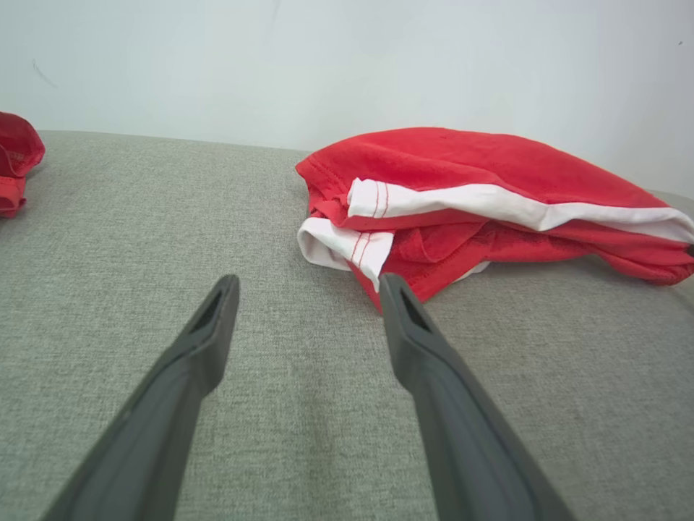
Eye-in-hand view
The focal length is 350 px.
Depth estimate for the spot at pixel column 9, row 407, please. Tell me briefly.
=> Roughly 0.114 m from the viewpoint.
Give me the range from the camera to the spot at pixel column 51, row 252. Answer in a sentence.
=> The depth is 0.176 m.
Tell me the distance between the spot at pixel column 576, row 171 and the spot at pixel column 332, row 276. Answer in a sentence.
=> That's roughly 0.174 m.
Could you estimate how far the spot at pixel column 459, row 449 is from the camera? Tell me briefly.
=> Approximately 0.061 m.
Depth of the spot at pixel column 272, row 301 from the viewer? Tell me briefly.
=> Maybe 0.184 m.
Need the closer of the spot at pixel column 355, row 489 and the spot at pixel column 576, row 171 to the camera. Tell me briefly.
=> Should be the spot at pixel column 355, row 489.
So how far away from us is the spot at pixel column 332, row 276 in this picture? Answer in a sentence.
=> I'd estimate 0.209 m.
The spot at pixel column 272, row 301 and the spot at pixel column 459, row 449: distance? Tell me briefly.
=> Just about 0.137 m.
